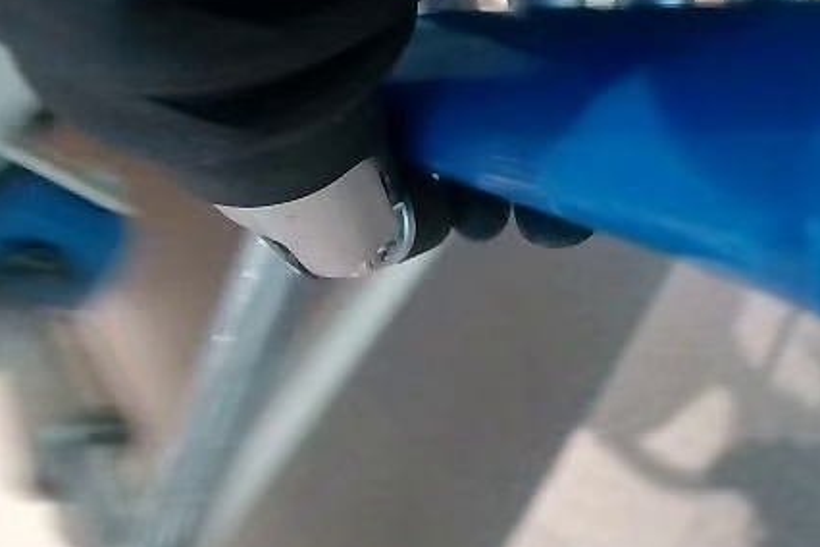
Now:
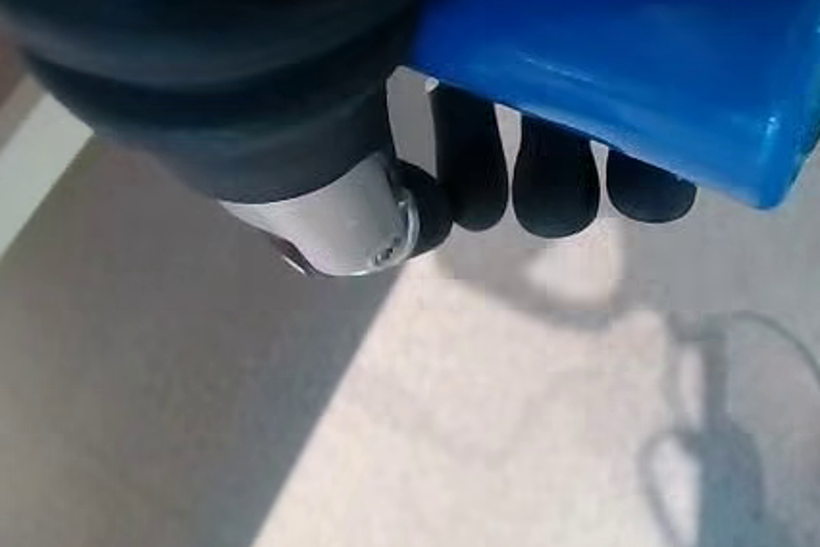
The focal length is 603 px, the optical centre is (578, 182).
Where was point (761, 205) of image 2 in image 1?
on the gripper
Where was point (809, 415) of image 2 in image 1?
out of view
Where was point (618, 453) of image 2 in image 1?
out of view
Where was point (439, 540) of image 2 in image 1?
out of view
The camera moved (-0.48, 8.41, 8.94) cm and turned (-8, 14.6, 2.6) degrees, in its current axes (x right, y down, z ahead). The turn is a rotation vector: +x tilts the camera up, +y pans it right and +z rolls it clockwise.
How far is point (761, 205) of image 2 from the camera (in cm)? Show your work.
Match in image 1: it moves with the camera, so can't triangulate
Depth ~ 7.2 cm
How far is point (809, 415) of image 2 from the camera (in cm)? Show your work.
Match in image 1: out of view, so can't triangulate
Depth ~ 32.8 cm
